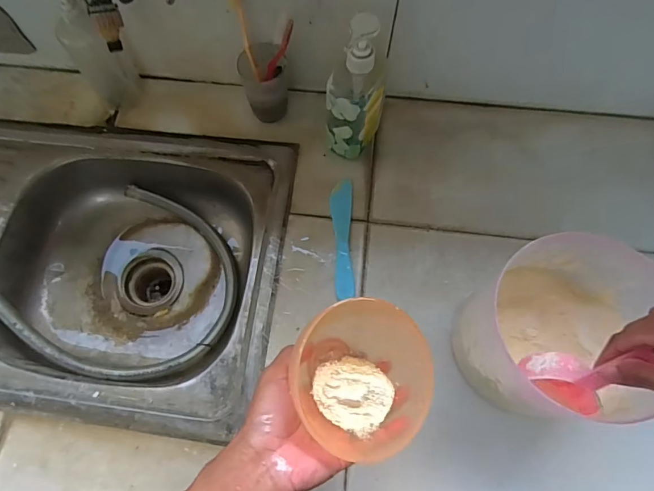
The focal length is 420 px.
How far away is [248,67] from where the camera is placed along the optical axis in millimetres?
563

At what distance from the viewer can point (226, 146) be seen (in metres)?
0.62

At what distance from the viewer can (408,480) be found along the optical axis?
0.47 m

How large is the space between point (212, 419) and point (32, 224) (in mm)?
417

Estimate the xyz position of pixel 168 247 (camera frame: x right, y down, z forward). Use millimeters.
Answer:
(-263, 3, 680)

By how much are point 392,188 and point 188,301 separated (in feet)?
1.17

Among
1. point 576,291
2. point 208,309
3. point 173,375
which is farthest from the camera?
point 208,309

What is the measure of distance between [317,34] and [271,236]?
269 mm

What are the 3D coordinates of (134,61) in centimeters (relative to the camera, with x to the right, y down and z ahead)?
(-28.7, -27.4, 60.5)

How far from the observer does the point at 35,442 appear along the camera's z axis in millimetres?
461

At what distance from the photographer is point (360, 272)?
54.4cm

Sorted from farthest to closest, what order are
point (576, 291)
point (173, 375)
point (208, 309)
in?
point (208, 309) > point (173, 375) > point (576, 291)

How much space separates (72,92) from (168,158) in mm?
196

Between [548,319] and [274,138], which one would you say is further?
[274,138]

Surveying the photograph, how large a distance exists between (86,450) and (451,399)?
41.8 cm

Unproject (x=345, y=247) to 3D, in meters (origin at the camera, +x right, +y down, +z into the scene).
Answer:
(0.023, 0.002, 0.552)

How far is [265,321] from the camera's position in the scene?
0.52 meters

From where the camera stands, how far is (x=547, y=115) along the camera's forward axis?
0.62m

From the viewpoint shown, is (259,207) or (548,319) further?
(259,207)

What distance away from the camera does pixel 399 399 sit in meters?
0.38

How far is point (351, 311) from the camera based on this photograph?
34.2cm

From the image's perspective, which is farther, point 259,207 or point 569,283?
point 259,207

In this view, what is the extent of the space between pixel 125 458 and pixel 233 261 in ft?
0.99
